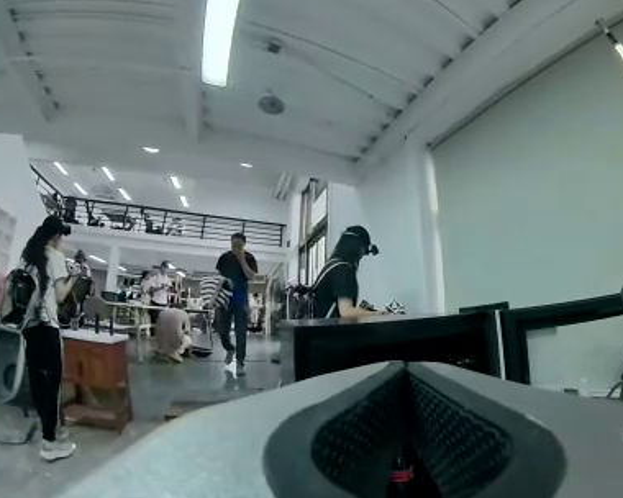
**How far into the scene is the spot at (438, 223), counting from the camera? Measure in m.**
around 1.837 meters

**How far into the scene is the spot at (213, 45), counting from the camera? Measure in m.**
around 1.290 meters

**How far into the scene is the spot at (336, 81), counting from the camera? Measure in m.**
around 1.843 meters

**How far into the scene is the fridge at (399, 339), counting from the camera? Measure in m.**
around 0.329 meters

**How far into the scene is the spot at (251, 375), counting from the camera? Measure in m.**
around 2.925 meters

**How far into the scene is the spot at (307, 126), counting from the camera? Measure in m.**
around 2.482 meters

